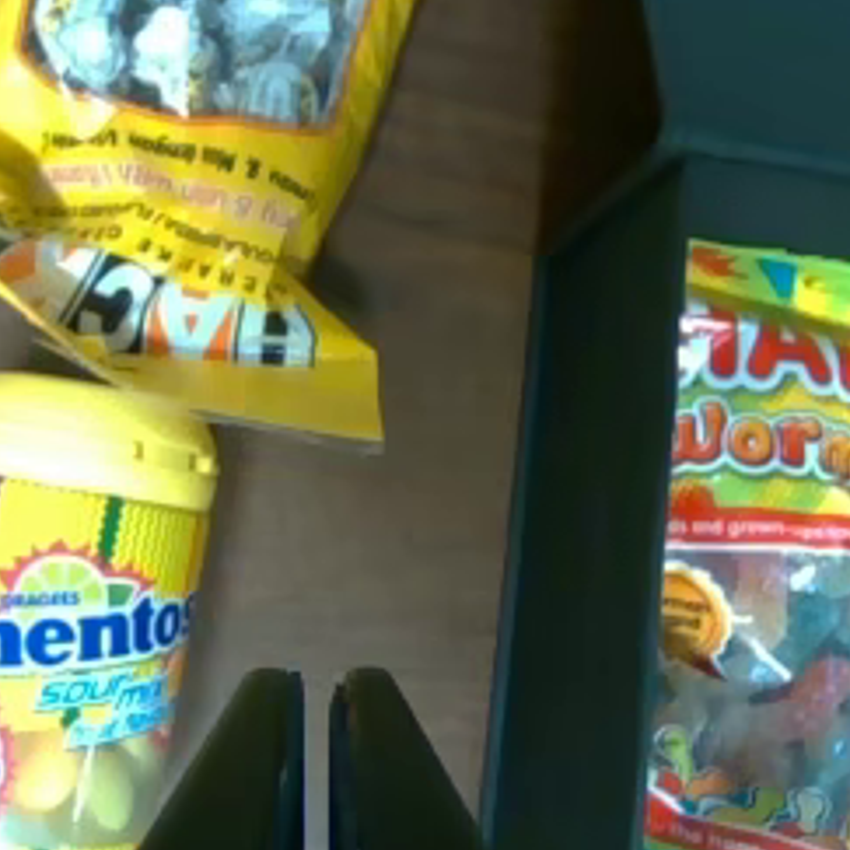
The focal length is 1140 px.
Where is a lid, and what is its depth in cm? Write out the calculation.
Pixel: (64, 431)
Opposite edges: (70, 489), (89, 382)
Size in pixels = √((89 − 70)² + (489 − 382)²) = 109 px
Actual size ≈ 2.0 cm
Distance from the camera = focal length × actual size / size in pixels = 1140 × 2.0 / 109 = 20.9 cm
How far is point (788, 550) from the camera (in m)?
0.25
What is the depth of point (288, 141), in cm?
24.2
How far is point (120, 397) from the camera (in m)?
0.22
